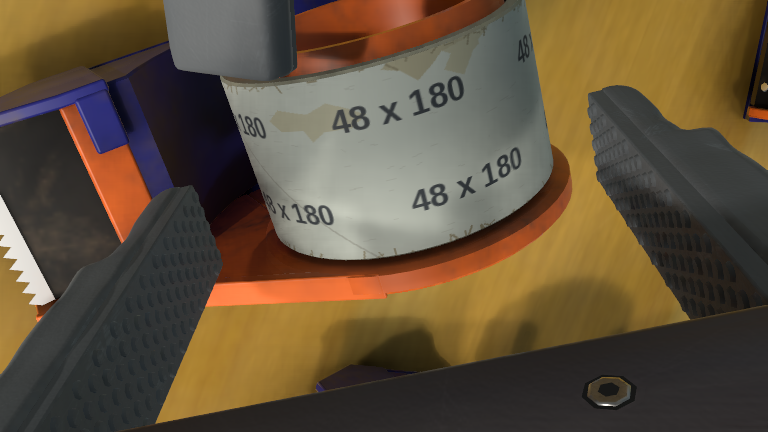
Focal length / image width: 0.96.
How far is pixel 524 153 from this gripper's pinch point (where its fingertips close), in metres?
0.033

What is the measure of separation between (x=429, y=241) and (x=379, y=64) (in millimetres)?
45

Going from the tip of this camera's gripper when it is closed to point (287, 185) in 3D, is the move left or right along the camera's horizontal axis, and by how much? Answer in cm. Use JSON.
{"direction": "left", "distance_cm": 2.7}

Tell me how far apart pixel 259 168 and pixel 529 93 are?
0.237 ft

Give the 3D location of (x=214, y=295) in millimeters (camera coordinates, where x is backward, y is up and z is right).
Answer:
(-201, -22, -46)

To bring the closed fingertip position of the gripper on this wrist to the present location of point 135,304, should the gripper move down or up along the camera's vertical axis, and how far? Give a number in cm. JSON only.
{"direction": "down", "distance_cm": 2.5}

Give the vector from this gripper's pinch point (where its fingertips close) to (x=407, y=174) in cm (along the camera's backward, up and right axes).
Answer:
(1.3, 0.1, 0.3)

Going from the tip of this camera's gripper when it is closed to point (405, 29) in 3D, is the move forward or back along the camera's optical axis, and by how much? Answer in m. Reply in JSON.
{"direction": "back", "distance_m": 0.020}

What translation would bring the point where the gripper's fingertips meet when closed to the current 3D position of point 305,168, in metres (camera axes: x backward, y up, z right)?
(0.008, 0.003, -0.022)

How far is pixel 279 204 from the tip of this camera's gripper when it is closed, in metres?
0.032

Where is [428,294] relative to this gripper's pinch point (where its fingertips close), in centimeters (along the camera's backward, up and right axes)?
(-13.7, -4.3, 1.7)

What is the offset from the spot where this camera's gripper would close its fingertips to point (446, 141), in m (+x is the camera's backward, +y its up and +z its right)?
(0.014, 0.009, 0.012)

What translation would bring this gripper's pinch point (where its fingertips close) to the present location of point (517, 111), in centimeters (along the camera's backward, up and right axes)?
(0.4, 1.7, 3.0)

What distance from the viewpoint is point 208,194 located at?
0.239 meters

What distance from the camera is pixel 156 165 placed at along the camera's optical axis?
0.699 ft

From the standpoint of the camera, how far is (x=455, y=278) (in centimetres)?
18.1

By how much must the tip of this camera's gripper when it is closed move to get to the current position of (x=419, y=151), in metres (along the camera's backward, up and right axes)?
(0.015, 0.007, 0.005)

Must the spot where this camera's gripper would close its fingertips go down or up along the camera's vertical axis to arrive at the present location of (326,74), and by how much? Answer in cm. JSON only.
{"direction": "up", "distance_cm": 2.3}

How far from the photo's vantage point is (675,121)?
369 millimetres

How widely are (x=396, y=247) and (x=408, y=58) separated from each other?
4.6 cm
